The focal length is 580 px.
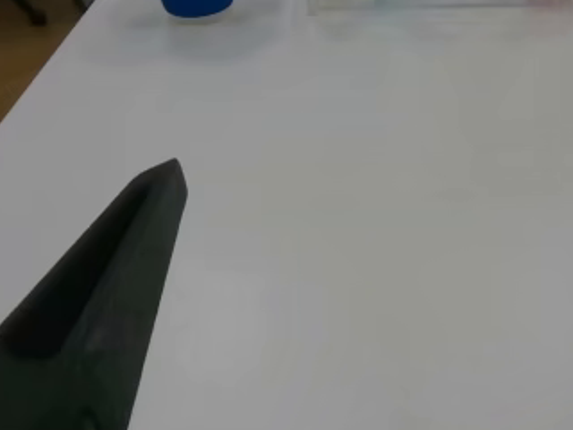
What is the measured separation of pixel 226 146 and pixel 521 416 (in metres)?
0.24

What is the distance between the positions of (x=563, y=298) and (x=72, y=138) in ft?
1.04

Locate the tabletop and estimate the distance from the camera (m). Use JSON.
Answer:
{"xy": [396, 153], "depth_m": 0.355}

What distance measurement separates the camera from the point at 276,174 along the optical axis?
35.2 cm

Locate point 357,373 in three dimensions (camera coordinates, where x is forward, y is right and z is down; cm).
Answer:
(25.2, 3.2, 6.9)

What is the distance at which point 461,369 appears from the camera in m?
0.25

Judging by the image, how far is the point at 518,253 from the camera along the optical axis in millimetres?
287

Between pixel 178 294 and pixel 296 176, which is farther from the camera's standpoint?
pixel 296 176

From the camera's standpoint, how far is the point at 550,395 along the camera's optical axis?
23.3 cm

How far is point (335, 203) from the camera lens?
32.9 cm

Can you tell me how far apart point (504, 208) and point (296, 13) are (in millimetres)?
279

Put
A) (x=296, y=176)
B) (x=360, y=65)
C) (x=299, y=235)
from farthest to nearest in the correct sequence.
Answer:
(x=360, y=65), (x=296, y=176), (x=299, y=235)

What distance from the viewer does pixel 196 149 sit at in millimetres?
378

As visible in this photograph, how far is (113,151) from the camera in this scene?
385 mm

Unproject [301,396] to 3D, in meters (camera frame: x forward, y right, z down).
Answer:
(0.248, 0.007, 0.077)

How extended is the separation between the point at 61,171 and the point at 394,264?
8.46 inches

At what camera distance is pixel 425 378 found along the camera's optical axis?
0.25m

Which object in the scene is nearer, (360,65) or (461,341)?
(461,341)
